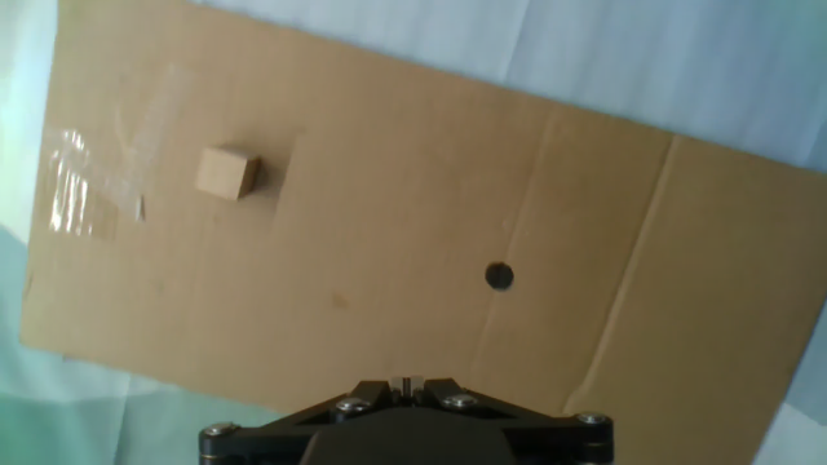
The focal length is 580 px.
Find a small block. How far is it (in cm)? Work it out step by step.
Position in the image: (228, 168)
Opposite edges: (220, 197), (233, 149)
Size in pixels = √((233 - 220)² + (197 - 149)²) = 50 px
Real size ≈ 3.3 cm
Distance = focal length × real size / size in pixels = 580 × 3.3 / 50 = 38.3 cm
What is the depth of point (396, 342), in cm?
43.8
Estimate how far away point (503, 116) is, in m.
0.402
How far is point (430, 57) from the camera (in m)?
0.400
